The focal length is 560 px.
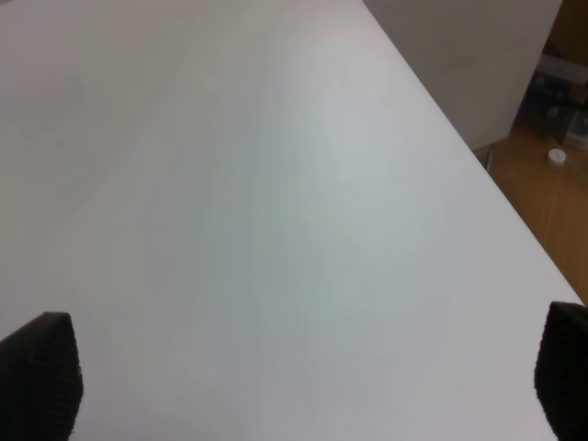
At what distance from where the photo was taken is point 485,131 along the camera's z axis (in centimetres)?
131.3

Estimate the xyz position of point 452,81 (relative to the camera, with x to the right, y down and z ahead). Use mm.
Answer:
(301, -270, 1085)

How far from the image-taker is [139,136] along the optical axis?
46.5 cm

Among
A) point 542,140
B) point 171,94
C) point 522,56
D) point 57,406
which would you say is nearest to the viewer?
point 57,406

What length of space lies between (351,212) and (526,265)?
127mm

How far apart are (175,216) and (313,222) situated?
0.10 m

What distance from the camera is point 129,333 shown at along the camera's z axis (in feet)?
1.18

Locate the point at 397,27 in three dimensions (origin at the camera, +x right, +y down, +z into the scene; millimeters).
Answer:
(161, -308, 896)

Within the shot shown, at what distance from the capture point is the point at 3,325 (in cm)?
36.5

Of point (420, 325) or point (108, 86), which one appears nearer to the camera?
point (420, 325)

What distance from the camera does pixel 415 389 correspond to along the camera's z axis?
338mm

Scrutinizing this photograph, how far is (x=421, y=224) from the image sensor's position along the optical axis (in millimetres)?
410

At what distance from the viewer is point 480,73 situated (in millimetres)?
1113

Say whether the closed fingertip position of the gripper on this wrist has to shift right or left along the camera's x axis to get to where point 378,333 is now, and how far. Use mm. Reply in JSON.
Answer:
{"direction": "right", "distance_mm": 51}

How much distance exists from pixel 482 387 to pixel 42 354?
0.29m

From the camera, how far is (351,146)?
45.9 cm

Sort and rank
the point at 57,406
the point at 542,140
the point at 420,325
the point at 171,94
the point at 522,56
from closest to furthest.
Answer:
the point at 57,406 → the point at 420,325 → the point at 171,94 → the point at 522,56 → the point at 542,140

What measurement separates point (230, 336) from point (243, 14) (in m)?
0.35

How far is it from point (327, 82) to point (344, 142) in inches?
3.03

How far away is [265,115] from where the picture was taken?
48.2 centimetres

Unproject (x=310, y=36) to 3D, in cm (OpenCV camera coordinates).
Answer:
(1.4, -18.0, 54.8)

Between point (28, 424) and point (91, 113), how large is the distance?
16.70 inches

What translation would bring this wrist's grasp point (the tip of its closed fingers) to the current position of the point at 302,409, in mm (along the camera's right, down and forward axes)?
(1, 81, 210)

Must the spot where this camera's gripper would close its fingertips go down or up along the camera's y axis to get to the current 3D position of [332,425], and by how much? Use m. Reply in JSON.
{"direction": "down", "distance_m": 0.088}

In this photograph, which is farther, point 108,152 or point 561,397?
point 108,152

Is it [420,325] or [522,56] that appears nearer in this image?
[420,325]

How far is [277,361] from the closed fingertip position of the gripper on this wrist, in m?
0.23
